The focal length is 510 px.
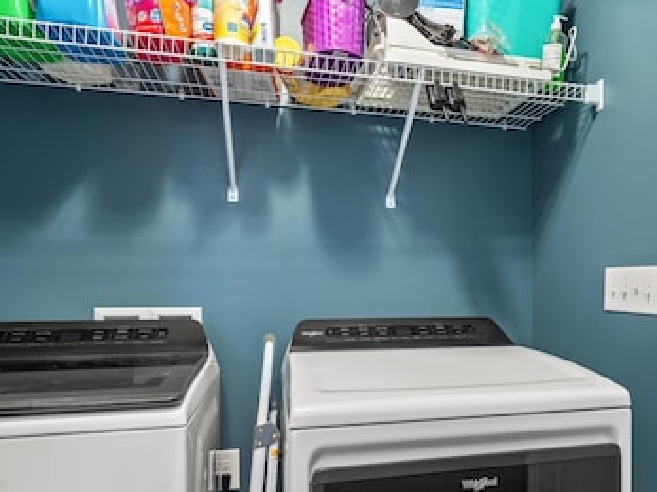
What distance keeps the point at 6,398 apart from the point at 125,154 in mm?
988

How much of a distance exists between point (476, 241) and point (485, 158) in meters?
0.32

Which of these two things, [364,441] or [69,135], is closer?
[364,441]

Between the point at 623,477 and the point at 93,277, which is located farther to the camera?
the point at 93,277

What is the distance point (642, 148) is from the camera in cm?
126

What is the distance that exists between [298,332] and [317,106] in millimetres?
733

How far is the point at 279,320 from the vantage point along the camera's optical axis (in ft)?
5.74

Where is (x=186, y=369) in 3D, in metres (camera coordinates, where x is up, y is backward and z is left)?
(-0.28, -1.16, 0.30)

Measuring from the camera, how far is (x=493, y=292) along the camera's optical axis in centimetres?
185

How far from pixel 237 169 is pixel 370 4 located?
2.19ft

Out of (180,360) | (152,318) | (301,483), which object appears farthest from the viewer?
(152,318)

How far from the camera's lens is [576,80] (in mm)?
1574

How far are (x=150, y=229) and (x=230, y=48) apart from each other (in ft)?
2.11

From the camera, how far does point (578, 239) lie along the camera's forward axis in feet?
5.05

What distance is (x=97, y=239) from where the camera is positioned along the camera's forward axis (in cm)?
172

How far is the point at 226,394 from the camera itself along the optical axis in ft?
5.64

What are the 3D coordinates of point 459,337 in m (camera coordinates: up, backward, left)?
(-0.30, -1.60, -0.43)

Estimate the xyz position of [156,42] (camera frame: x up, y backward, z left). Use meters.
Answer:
(0.51, -1.45, 0.42)

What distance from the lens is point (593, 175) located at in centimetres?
147

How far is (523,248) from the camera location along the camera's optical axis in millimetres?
1877

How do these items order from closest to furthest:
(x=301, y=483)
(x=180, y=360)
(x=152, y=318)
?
1. (x=301, y=483)
2. (x=180, y=360)
3. (x=152, y=318)

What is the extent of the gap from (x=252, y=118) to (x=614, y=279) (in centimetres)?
125

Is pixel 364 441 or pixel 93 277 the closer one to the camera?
pixel 364 441
